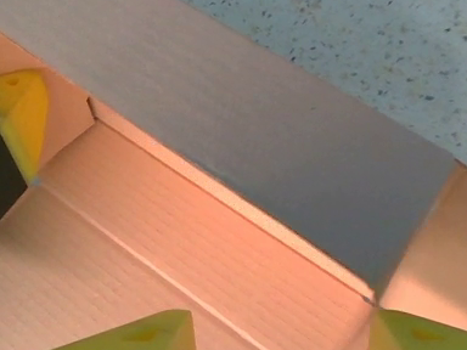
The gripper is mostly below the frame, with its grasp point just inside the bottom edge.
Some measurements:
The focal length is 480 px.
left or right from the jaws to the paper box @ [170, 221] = left
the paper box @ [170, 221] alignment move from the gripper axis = 1.8 inches left, 1.6 inches down
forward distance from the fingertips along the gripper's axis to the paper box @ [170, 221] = 3.9 inches
